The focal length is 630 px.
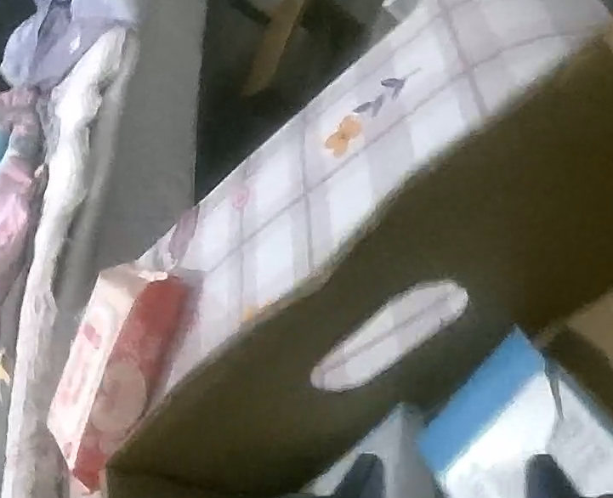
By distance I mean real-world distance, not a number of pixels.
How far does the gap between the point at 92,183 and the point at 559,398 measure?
2.636 ft

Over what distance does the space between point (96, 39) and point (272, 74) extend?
0.379m

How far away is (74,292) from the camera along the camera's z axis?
2.459 ft

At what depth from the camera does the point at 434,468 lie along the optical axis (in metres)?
0.235

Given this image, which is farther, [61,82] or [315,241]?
[61,82]

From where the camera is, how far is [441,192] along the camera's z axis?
0.189m

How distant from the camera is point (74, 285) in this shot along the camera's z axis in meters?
0.756

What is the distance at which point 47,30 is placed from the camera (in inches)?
56.45

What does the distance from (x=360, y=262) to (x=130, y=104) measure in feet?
3.105

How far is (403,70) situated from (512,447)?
27.1cm

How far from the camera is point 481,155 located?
0.596ft

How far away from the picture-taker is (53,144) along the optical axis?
108.8cm

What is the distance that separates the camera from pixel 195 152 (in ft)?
3.824

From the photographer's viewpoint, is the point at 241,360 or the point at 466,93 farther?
the point at 466,93

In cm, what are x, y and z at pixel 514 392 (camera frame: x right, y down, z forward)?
(7.7, 5.3, 22.2)

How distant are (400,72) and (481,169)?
9.48 inches

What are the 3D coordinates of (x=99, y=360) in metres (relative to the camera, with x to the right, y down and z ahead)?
(-0.168, 0.083, 0.482)

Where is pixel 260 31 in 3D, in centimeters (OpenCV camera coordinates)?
(-15.3, -62.5, 176.5)

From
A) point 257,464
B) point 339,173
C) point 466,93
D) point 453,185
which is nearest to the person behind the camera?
point 453,185

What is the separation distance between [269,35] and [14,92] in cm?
63.5

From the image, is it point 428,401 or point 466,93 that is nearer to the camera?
point 428,401

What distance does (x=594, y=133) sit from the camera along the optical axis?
0.576ft

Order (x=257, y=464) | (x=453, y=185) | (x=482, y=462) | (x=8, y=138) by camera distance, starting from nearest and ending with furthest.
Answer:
(x=453, y=185) → (x=482, y=462) → (x=257, y=464) → (x=8, y=138)
